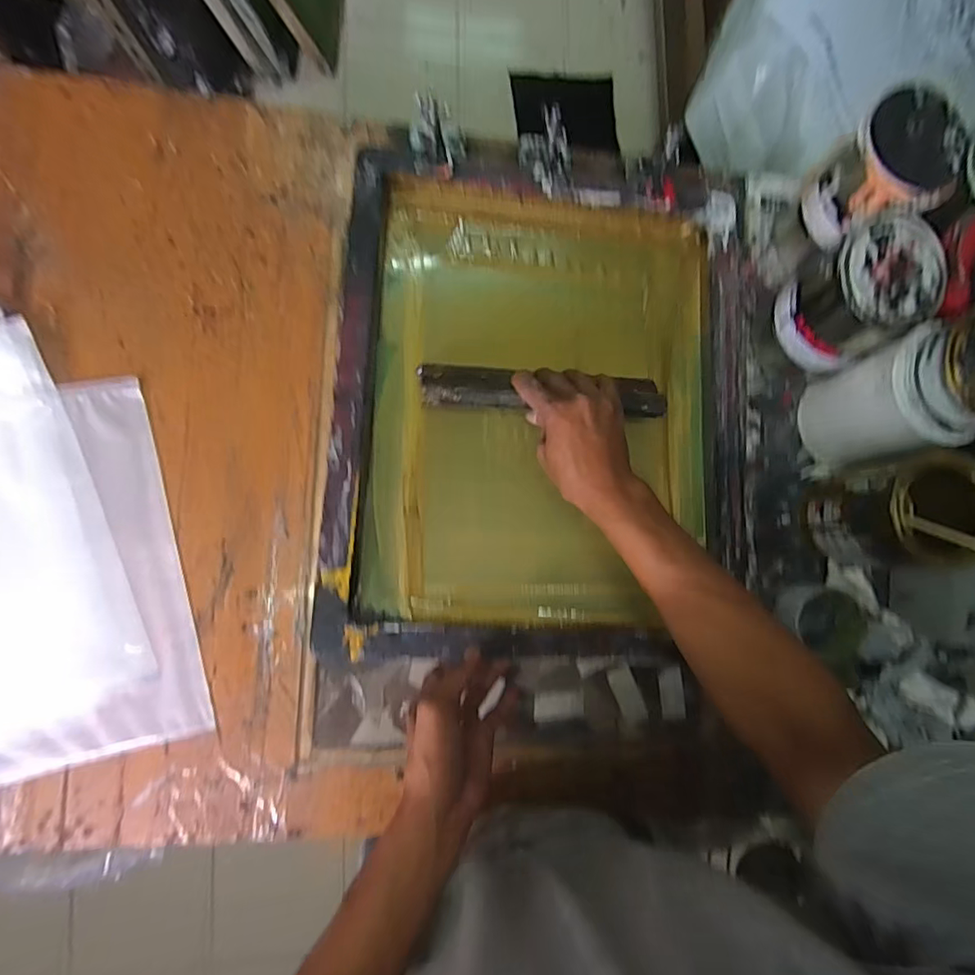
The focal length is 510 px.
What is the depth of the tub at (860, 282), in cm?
50.7
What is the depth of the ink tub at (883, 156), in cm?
51.4
